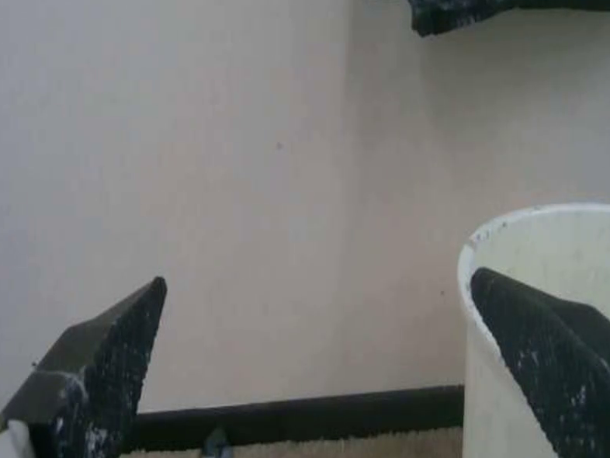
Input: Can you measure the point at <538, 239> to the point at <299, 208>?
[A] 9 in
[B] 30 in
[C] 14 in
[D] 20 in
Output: [A]
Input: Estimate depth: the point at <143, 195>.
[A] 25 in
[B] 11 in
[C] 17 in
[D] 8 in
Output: [C]
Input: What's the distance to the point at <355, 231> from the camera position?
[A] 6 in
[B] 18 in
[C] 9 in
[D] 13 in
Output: [B]
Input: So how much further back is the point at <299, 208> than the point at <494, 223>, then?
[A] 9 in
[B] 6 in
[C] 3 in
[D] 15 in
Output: [B]
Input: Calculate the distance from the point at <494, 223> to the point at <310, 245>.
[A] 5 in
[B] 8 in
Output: [B]
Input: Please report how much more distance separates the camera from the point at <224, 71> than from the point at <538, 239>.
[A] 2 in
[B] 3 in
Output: [B]
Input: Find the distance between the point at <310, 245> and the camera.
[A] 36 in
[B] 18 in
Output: [B]
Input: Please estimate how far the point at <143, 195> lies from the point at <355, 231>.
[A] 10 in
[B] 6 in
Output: [A]
